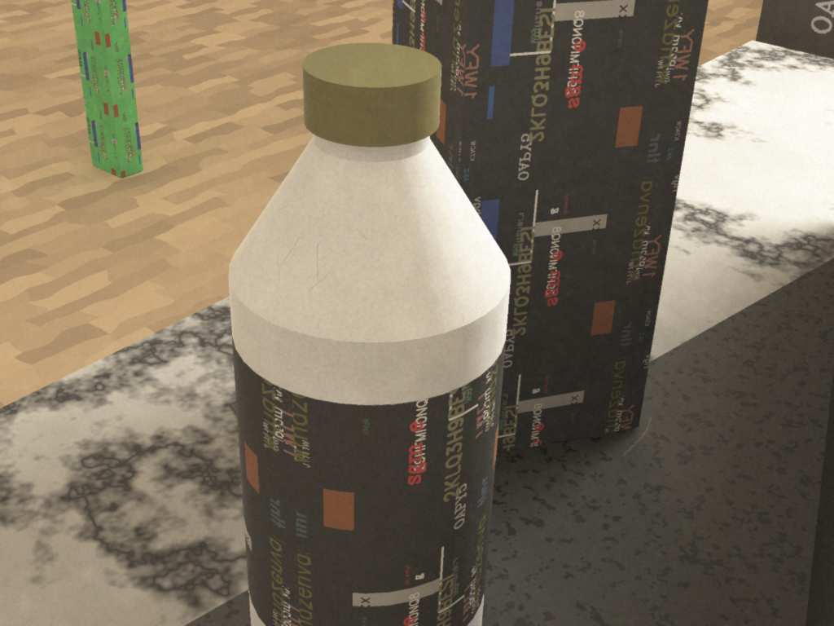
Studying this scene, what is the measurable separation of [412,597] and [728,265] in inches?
11.59

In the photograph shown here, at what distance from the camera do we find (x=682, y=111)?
0.341 metres

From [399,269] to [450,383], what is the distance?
0.030 meters

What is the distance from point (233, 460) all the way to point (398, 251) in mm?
168

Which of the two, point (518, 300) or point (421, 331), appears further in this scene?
point (518, 300)

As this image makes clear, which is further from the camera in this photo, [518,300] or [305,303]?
[518,300]

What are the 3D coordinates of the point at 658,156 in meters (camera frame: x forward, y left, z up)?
(0.347, -0.075, 0.049)

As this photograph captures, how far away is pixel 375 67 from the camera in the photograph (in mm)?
238

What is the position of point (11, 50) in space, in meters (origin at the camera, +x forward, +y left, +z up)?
(3.235, 1.179, 0.762)

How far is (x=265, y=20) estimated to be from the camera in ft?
11.706

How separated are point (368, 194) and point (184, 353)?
0.221m

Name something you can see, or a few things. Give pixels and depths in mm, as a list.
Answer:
- bottle (368,362): 239 mm

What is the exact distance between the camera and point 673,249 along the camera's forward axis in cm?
52.9

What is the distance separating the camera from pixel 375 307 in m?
0.237

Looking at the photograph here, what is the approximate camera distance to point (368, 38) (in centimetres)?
343.8

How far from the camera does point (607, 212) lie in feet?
1.153

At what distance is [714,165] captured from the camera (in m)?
0.617

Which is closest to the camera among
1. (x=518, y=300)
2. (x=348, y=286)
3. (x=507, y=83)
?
(x=348, y=286)
